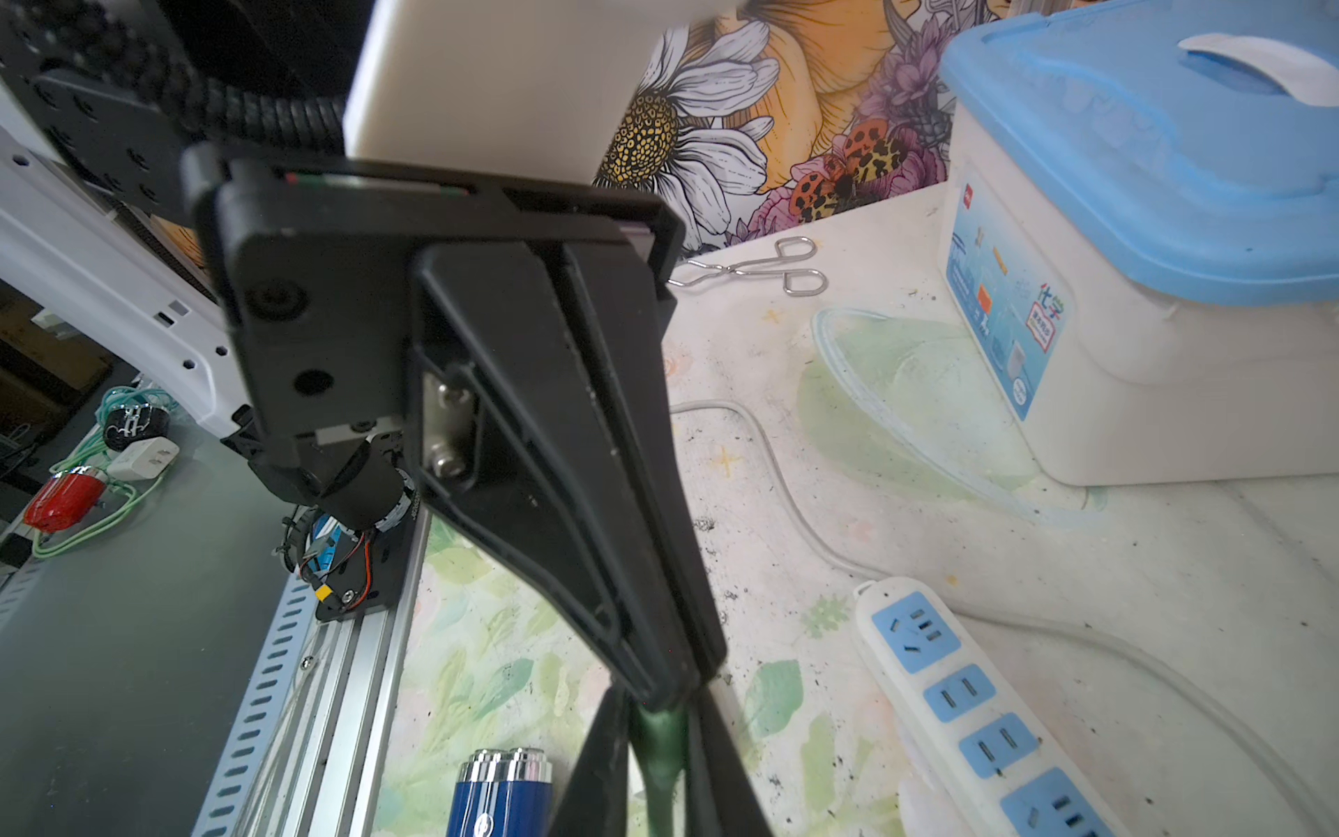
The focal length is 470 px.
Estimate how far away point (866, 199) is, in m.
0.64
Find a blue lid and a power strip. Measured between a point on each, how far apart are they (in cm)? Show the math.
Blue lid: at (1183, 161), depth ≈ 23.0 cm
Power strip: at (1001, 765), depth ≈ 22.4 cm
Gap across the image ≈ 28.8 cm
Depth gap = 23.0 - 22.4 = 0.6 cm
Straight-line distance = sqrt(gap across the image^2 + depth gap^2) = sqrt(28.8^2 + 0.6^2) = 28.8 cm
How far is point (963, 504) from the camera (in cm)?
33.4
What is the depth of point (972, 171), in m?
0.37
